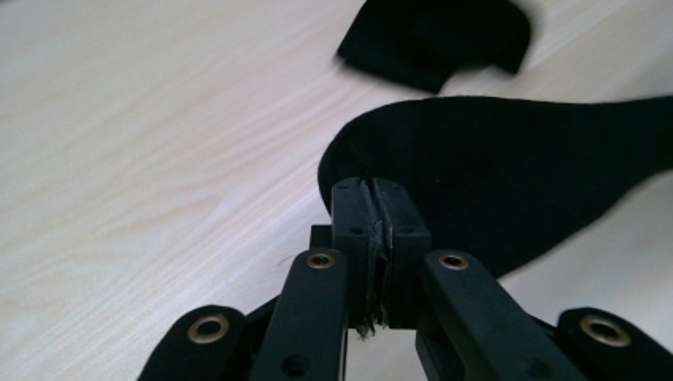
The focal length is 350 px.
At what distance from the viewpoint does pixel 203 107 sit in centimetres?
25.5

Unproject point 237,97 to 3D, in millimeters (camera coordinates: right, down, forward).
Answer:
(-75, -71, 260)

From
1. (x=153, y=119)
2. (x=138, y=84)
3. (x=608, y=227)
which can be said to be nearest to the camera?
(x=608, y=227)

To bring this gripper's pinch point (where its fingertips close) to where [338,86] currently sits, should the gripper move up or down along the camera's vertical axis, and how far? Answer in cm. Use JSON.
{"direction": "up", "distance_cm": 8.7}

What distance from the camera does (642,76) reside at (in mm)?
261

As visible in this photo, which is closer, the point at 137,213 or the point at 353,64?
the point at 137,213

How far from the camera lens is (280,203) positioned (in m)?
0.209

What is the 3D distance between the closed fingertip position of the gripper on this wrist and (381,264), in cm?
3.3

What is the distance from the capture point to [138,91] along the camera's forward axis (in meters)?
0.267

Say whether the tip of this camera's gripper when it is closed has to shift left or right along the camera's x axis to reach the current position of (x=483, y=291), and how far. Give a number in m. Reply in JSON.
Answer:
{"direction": "right", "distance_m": 0.018}

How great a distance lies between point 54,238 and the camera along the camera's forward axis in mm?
200

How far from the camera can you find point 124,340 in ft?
0.554

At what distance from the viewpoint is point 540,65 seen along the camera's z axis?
0.271 metres

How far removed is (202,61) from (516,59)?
24.7cm

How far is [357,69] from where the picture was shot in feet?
0.895

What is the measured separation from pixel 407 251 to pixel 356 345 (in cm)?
10.6

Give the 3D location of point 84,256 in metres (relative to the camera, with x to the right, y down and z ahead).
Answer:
(-0.143, 0.037, 0.193)

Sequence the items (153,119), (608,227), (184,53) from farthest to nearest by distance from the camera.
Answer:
(184,53), (153,119), (608,227)

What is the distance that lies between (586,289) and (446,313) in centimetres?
15.9

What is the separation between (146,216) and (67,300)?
0.057 m

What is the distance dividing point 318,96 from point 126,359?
20.0 cm

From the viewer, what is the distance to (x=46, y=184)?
0.723 ft

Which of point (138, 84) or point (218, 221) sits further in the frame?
point (138, 84)

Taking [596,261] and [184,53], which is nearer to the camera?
[596,261]

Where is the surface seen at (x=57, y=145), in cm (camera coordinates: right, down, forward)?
(-19.5, -3.2, 23.9)

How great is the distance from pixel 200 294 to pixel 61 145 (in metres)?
0.160

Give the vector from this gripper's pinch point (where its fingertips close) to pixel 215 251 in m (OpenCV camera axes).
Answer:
(-0.078, 0.027, 0.080)
